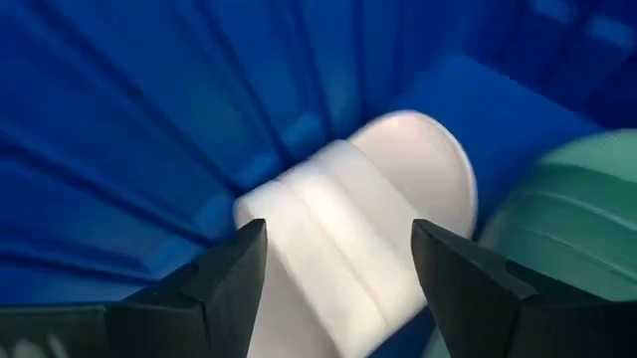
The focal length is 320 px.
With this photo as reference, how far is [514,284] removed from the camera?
0.064 meters

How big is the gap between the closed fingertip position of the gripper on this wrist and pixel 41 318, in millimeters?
85

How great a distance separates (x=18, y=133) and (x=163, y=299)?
8.4 centimetres

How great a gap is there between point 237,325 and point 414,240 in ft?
0.202

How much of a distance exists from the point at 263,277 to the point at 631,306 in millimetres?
79

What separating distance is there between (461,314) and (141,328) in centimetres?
7.1

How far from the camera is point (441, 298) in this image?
3.45 inches

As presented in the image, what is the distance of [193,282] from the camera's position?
0.207ft

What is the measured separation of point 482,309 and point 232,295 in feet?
0.180

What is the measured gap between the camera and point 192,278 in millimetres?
64

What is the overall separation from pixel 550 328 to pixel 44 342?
72 mm

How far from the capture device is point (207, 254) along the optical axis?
77 millimetres

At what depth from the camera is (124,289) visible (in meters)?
0.166

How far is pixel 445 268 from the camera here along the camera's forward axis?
8.5cm

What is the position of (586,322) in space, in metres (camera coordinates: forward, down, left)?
(0.048, 0.022, -0.040)

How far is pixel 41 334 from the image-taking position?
3.5 centimetres

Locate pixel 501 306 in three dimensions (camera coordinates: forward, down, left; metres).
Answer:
(0.065, 0.026, -0.038)

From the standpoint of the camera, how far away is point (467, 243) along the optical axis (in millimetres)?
86

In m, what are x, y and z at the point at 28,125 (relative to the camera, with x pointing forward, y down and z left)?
(0.098, -0.016, 0.088)
